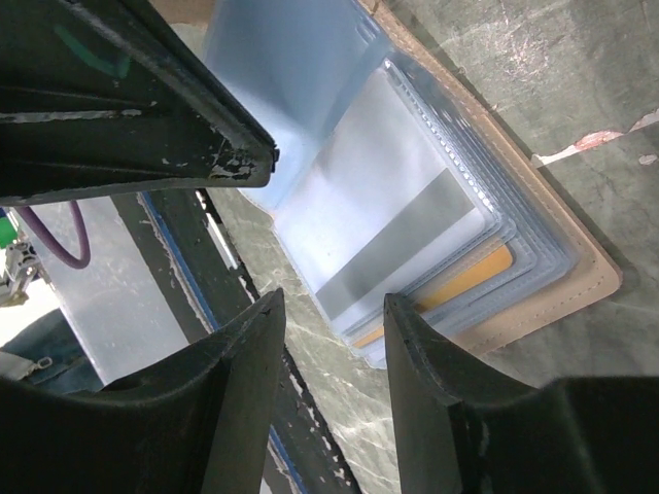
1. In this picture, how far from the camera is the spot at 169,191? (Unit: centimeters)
Roughly 27.8 centimeters
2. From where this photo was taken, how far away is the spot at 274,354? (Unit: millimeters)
Roughly 126 millimeters
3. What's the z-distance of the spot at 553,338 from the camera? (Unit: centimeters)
Roughly 13.5 centimeters
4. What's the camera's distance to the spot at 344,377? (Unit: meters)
Roughly 0.225 meters
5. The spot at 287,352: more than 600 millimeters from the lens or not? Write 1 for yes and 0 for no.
0
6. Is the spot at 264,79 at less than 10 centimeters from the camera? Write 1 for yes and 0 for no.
0
